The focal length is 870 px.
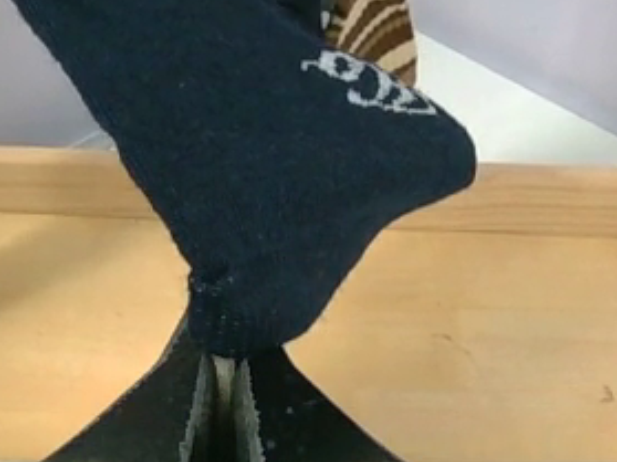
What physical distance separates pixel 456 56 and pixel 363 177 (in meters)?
0.61

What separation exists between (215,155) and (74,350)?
1.306 feet

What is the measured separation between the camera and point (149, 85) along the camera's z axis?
0.13 m

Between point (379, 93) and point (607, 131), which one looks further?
point (607, 131)

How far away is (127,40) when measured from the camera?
13.0 centimetres

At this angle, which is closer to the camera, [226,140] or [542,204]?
[226,140]

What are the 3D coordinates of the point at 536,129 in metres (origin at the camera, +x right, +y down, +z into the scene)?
(0.168, -0.076, 0.656)

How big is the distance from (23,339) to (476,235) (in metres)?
0.29

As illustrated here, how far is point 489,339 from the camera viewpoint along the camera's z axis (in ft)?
1.68

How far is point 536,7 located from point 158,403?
2.063 ft

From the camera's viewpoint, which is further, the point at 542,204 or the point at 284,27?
the point at 542,204

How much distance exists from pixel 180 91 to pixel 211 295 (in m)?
0.03

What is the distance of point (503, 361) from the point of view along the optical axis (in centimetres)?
50.2

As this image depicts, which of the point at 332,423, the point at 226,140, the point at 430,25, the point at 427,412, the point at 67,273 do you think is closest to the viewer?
the point at 332,423

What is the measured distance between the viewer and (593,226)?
1.856 feet

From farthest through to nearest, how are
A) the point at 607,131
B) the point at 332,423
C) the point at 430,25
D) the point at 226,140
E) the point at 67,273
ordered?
the point at 430,25 > the point at 607,131 > the point at 67,273 > the point at 226,140 > the point at 332,423

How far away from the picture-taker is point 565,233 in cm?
57.1

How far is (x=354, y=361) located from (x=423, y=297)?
0.07 meters

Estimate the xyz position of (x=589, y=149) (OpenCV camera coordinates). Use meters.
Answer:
(0.202, -0.060, 0.642)

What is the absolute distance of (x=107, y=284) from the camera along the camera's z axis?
53.2cm

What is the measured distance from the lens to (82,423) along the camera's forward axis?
18.23 inches

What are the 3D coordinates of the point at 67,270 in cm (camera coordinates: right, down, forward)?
(-15.3, 2.5, 53.7)

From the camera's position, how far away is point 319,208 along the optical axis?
131 millimetres
